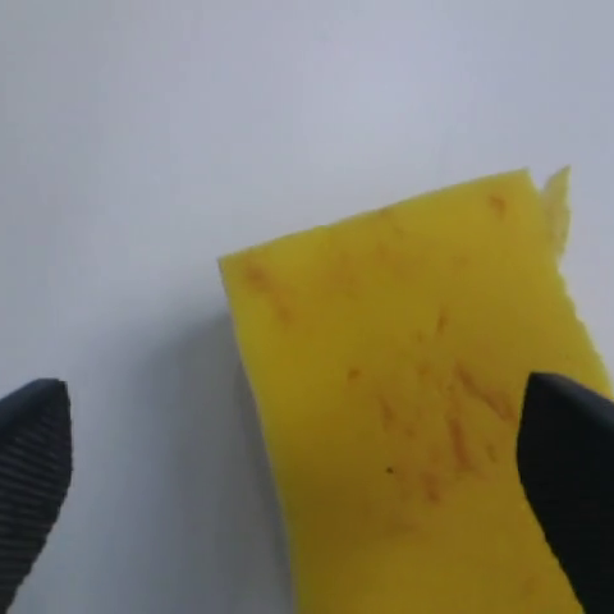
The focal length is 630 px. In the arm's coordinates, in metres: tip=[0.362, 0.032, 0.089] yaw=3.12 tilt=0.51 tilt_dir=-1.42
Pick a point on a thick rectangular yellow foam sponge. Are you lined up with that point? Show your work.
Thick rectangular yellow foam sponge: pixel (397, 325)
Going straight down, the gripper lands at: (314, 422)
Gap right in the picture: about 0.022 m
Gap up in the picture: about 0.026 m
Picture right, in the arm's axes = (cos(yaw), sin(yaw)) = (cos(3.12), sin(3.12)) = (-1.000, 0.022)
Picture up, in the arm's axes = (-sin(yaw), cos(yaw)) = (-0.022, -1.000)
Move = gap right * picture right + gap up * picture up = 0.022 * (-1.000, 0.022) + 0.026 * (-0.022, -1.000) = (-0.023, -0.026) m
Goal = tip + move = (0.362, 0.032) + (-0.023, -0.026) = (0.339, 0.006) m
Distance to move = sqrt((-0.023)^2 + (-0.026)^2) = 0.035 m
Lined up (within 0.02 m)? 0.035 >= 0.02, so no
